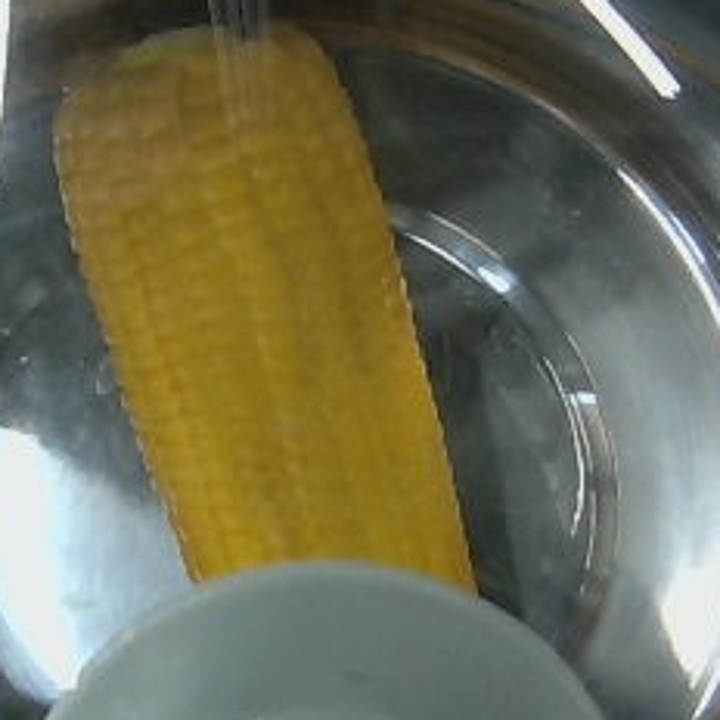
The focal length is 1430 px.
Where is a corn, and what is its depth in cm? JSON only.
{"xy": [225, 209], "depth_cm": 22.3}
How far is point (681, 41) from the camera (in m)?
0.200
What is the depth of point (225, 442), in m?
0.232
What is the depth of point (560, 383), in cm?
28.6
